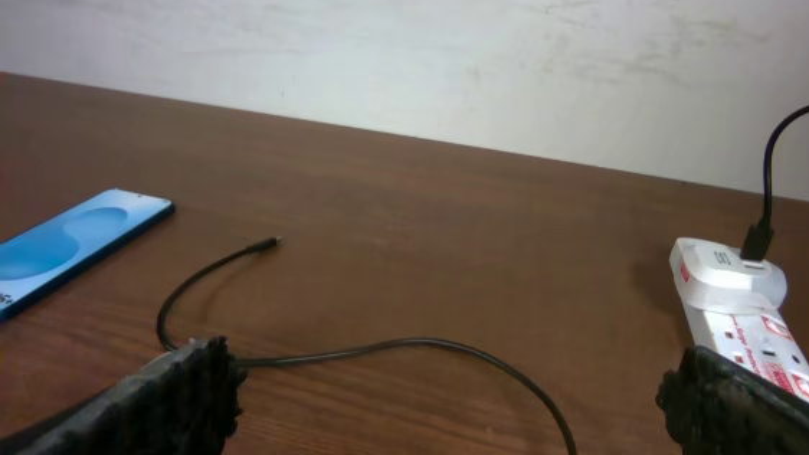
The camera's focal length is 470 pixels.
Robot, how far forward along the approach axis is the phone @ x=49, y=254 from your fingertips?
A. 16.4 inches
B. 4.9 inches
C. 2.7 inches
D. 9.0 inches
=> D
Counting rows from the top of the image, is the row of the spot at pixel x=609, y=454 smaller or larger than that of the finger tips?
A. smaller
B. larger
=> B
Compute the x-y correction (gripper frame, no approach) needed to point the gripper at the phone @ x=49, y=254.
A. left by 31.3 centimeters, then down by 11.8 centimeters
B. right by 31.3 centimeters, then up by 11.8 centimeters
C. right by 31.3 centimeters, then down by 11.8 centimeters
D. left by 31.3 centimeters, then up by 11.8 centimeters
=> A
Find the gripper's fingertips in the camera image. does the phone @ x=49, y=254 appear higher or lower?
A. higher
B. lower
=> A
